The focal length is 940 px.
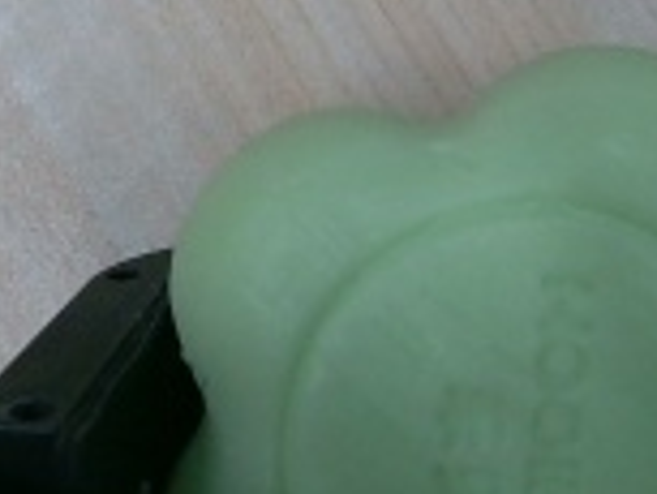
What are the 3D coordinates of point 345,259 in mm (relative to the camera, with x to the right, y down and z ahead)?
(2, 1, 73)

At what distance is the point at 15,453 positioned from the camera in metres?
0.066

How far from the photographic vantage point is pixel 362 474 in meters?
0.071

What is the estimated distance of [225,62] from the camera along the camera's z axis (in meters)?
0.106

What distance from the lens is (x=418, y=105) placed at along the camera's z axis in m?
0.105

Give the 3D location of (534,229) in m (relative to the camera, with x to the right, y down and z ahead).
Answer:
(0.016, -0.001, 0.070)

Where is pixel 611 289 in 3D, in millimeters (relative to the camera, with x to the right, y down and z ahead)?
(22, 3, 69)

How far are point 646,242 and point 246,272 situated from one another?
29mm

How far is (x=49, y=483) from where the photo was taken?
0.067 m

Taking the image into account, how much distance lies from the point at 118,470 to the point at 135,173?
4.4 cm

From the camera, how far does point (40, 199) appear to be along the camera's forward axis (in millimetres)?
109

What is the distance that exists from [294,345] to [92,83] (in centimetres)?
5.3

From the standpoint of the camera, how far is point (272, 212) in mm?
72

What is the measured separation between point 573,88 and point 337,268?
24 mm

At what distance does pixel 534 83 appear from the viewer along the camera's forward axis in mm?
67

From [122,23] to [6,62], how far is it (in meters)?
0.014

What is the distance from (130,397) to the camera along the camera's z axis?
74 millimetres
